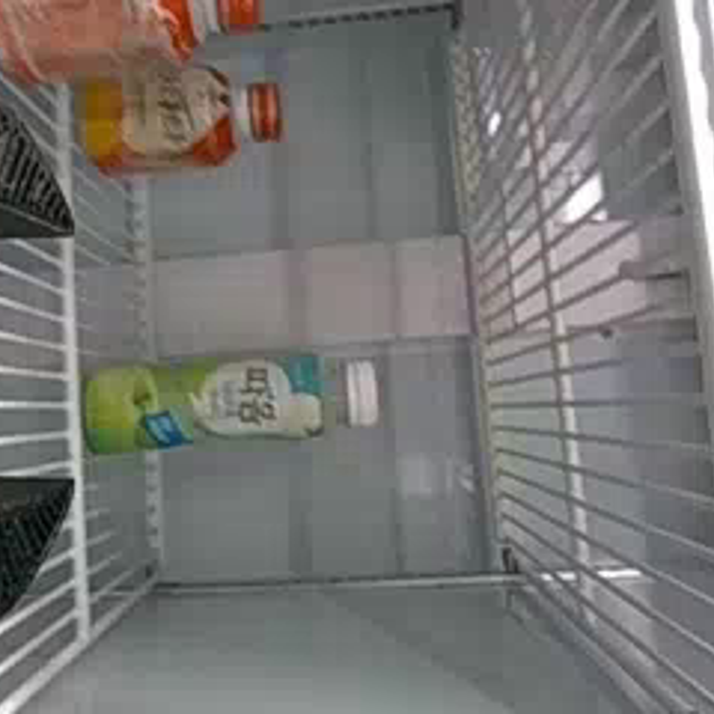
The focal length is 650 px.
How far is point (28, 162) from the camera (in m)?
0.159
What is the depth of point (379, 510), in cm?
54.2
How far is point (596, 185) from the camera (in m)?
0.535
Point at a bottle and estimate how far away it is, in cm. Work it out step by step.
Location: (165, 117)
Opposite edges: (78, 125), (280, 107)
Span in pixels = sqrt((280 - 78)^2 + (125 - 107)^2) = 203 px
True span ≈ 13.0 cm
Distance = focal length * true span / span in pixels = 650 * 13.0 / 203 = 41.6 cm
